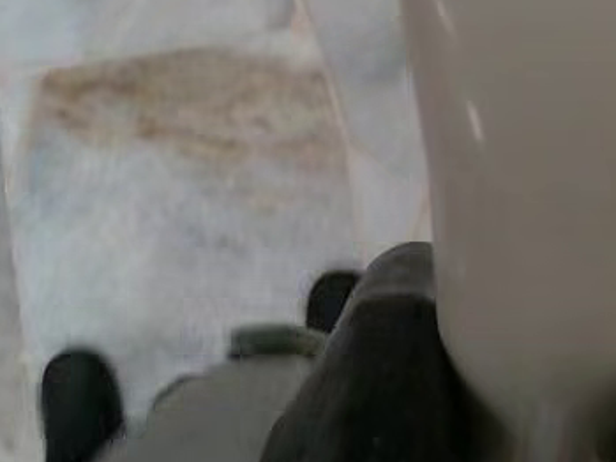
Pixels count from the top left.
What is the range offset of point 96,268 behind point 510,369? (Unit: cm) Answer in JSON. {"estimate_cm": 63.6}
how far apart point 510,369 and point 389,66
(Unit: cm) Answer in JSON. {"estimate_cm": 61.3}
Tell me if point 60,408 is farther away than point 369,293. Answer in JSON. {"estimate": true}
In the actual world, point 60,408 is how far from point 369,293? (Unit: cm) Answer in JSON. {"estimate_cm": 63.0}
